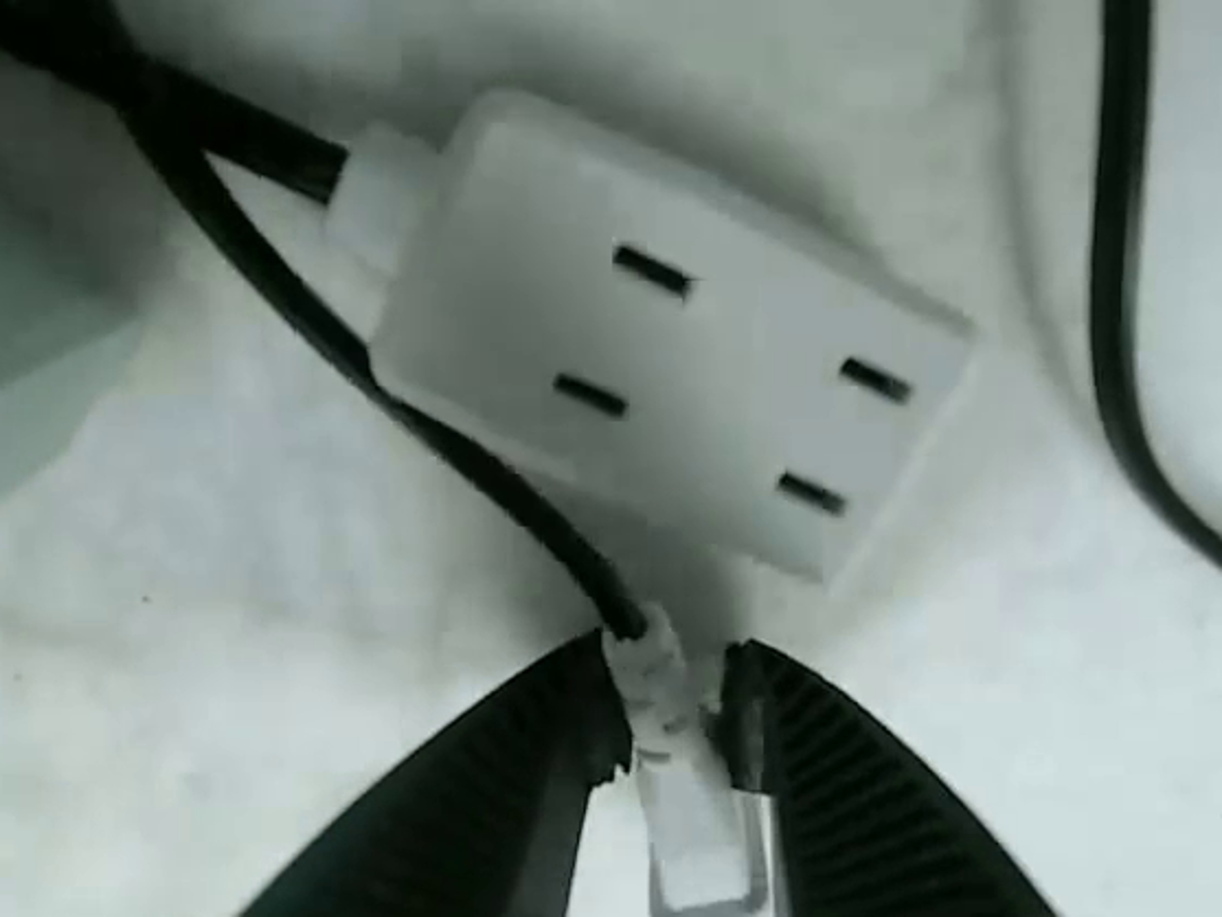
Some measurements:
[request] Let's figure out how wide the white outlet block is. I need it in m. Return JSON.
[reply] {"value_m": 0.032}
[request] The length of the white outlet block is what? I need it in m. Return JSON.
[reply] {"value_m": 0.054}
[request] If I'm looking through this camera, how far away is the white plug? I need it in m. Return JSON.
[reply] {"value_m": 0.125}
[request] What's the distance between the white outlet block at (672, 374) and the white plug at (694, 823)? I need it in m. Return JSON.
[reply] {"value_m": 0.060}
